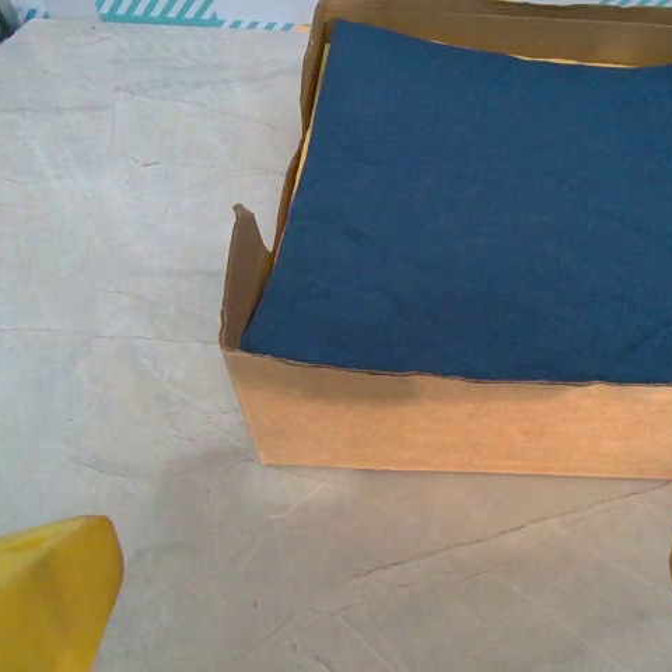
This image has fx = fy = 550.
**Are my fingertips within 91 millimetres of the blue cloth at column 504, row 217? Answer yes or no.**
no

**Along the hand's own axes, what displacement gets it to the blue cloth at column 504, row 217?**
right 40 millimetres, up 25 millimetres, forward 125 millimetres

